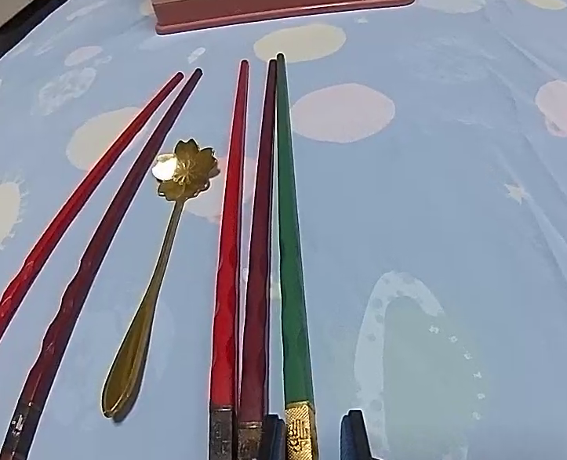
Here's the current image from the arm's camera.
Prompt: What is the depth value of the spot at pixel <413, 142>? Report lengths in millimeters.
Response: 191

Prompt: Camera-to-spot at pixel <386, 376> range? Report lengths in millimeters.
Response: 127

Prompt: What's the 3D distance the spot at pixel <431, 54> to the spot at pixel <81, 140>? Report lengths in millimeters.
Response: 191

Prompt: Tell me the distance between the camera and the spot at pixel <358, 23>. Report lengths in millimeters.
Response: 278

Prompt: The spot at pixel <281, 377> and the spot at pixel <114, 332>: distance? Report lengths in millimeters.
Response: 62

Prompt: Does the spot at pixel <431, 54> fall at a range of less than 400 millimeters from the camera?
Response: yes

